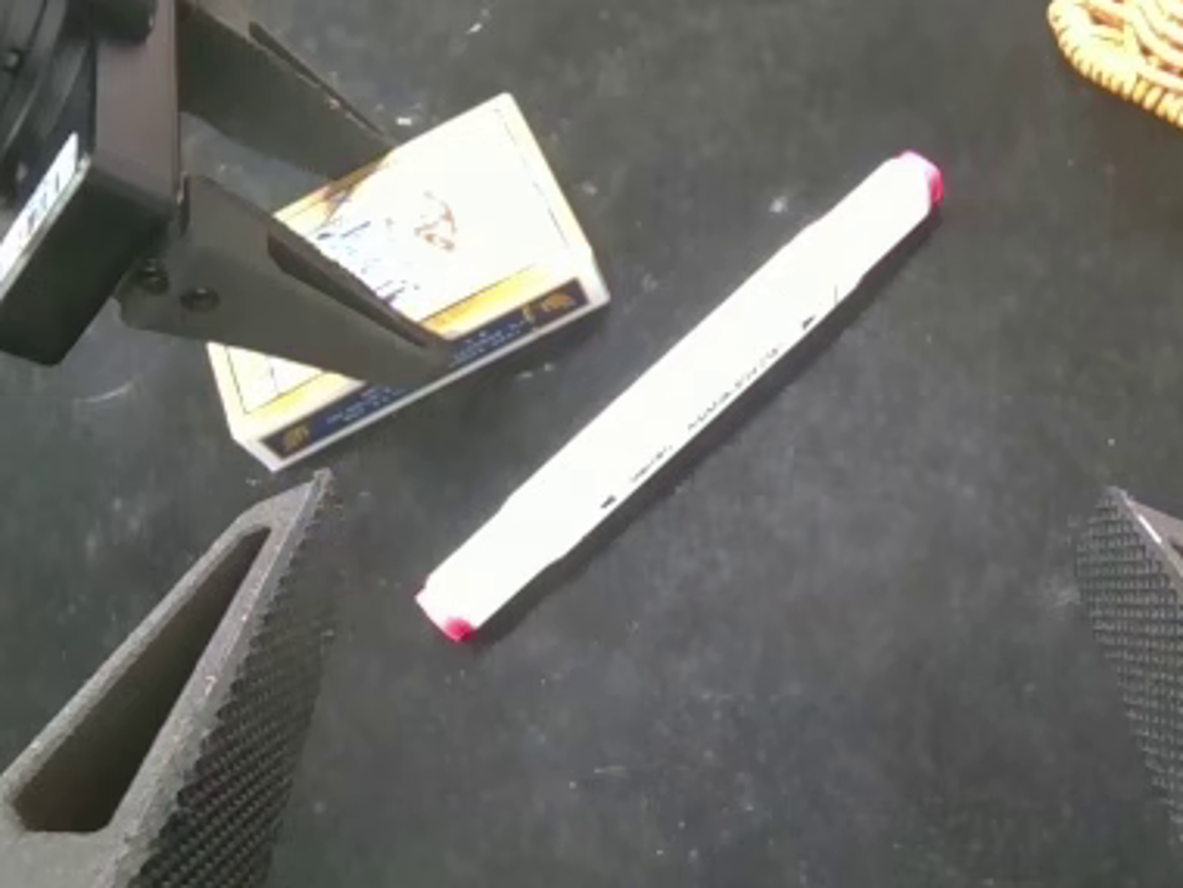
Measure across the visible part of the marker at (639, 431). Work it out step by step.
Actual span ~ 14.9 cm
Edges: (433, 621), (929, 167)
Span in the image = sqrt((929 - 433)**2 + (621 - 167)**2) = 672 px
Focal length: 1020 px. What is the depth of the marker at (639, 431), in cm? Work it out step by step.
Distance from the camera = focal length * actual span / span in the image = 1020 * 14.9 / 672 = 22.6 cm
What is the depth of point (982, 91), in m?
0.244
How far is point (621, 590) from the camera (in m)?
0.219
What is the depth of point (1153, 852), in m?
0.178
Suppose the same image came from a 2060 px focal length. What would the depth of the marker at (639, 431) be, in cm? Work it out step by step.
Distance from the camera = focal length * actual span / span in the image = 2060 * 14.9 / 672 = 45.7 cm
